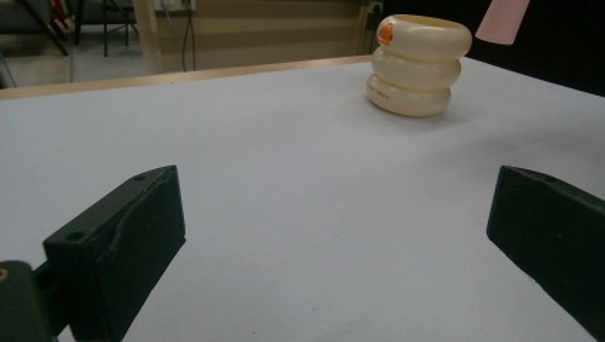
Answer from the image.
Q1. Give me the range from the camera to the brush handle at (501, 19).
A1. 26 centimetres

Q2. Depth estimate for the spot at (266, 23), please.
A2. 156 centimetres

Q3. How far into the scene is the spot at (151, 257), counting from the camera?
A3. 7 centimetres

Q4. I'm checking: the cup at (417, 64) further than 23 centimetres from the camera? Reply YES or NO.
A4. YES

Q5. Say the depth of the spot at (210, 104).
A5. 35 centimetres

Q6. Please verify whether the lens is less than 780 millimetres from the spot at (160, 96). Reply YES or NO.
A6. YES

